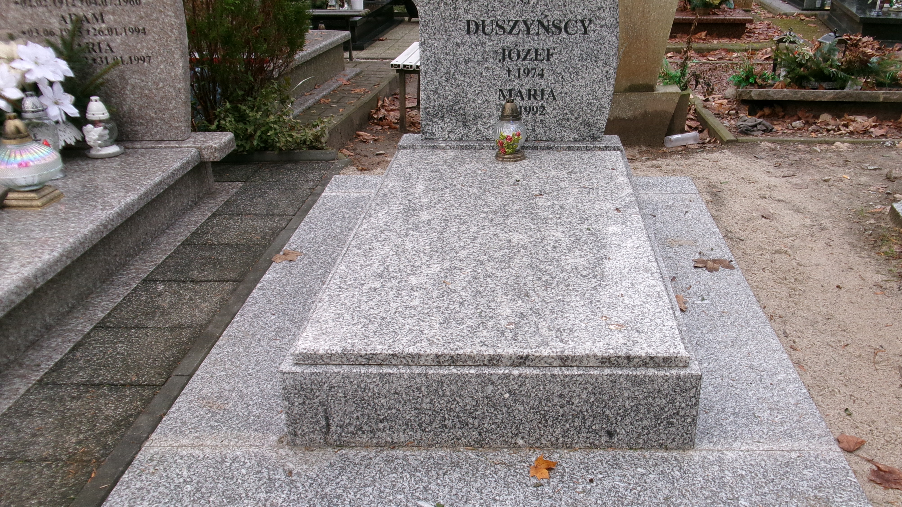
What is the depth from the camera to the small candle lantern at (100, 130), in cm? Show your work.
Edges: (91, 96), (111, 157)
True span across the view ≈ 24.8 cm
Apparent span = √((111 − 91)² + (157 − 96)²) = 64 px
Focal length ≈ 840 px
Depth = focal length × true span ÷ apparent span = 840 × 24.8 ÷ 64 = 325.5 cm
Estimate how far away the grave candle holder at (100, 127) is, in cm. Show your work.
Edges: (91, 96), (111, 157)
True span across the view ≈ 24.9 cm
Apparent span = √((111 − 91)² + (157 − 96)²) = 64 px
Depth = focal length × true span ÷ apparent span = 840 × 24.9 ÷ 64 = 326.8 cm
